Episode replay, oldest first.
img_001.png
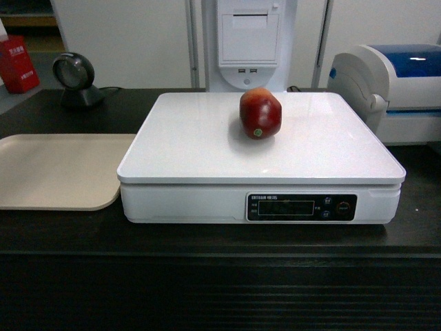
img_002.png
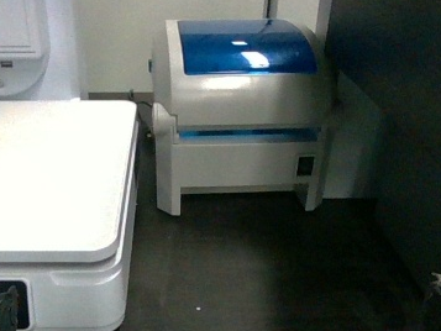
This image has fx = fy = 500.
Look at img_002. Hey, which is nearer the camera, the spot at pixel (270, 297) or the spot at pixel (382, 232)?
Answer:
the spot at pixel (270, 297)
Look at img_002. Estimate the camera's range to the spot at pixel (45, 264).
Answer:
31.8 centimeters
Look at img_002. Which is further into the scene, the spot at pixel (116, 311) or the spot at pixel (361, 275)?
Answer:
the spot at pixel (361, 275)
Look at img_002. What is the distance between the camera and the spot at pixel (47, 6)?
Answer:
57.6 centimeters
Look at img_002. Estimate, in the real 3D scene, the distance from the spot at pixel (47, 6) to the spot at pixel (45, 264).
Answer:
37.3 centimeters
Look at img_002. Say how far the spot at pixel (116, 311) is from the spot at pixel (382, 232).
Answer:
28.7 centimeters
